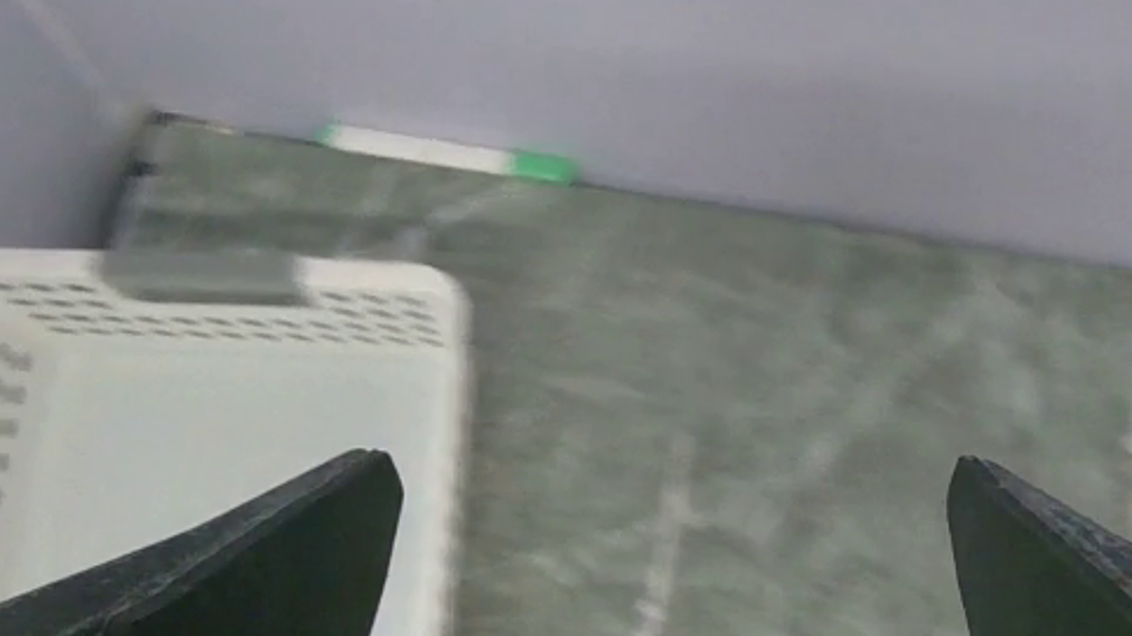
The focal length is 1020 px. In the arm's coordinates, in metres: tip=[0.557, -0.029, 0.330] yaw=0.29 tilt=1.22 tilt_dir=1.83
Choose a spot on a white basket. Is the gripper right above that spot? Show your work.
White basket: at (95, 414)
Spot straight below the gripper: (647, 623)
Offset right in the picture ≈ -0.253 m
Offset up in the picture ≈ 0.087 m
Picture right, in the arm's axes = (cos(yaw), sin(yaw)) = (cos(0.29), sin(0.29)) = (0.958, 0.286)
Picture up, in the arm's axes = (-sin(yaw), cos(yaw)) = (-0.286, 0.958)
Move = offset right × picture right + offset up × picture up = -0.253 × (0.958, 0.286) + 0.087 × (-0.286, 0.958) = (-0.267, 0.011) m
Goal = tip + move = (0.557, -0.029) + (-0.267, 0.011) = (0.290, -0.018) m
Length of the move = √((-0.267)² + 0.011²) = 0.267 m
Lined up (within 0.02 m)? 0.267 ≥ 0.02, so no
